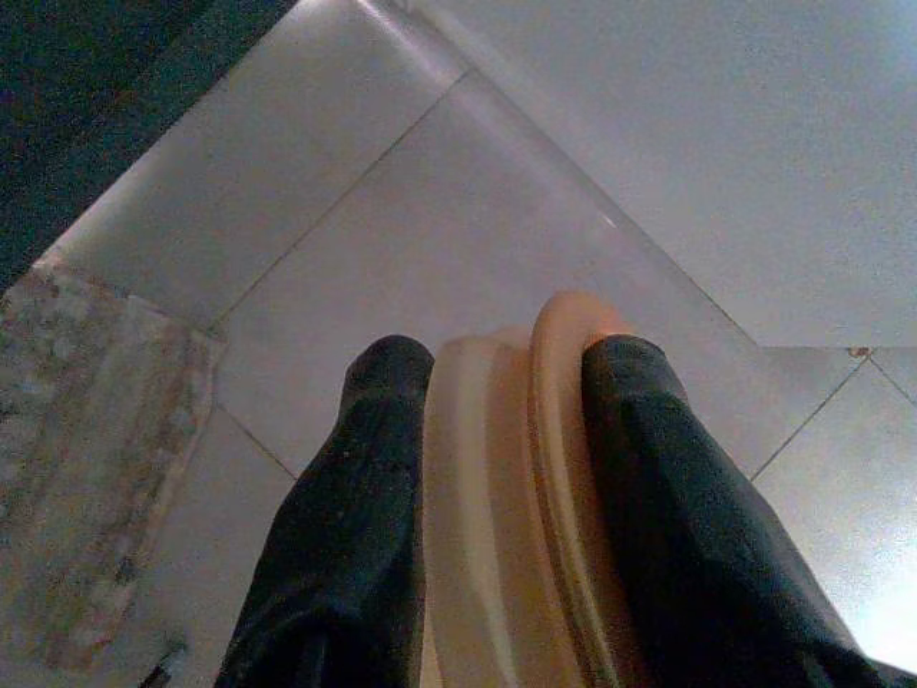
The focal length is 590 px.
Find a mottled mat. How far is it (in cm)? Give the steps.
Position in the image: (88, 475)
Edge pixels: (107, 288), (107, 650)
Size in the image = 650 - 288 = 362 px
Real size ≈ 41.3 cm
Depth = focal length × real size / size in the image = 590 × 41.3 / 362 = 67.3 cm
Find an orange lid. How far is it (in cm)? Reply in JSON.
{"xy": [510, 475], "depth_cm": 7.0}
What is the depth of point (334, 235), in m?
0.701
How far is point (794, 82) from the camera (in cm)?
36.4
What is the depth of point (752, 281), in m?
0.602
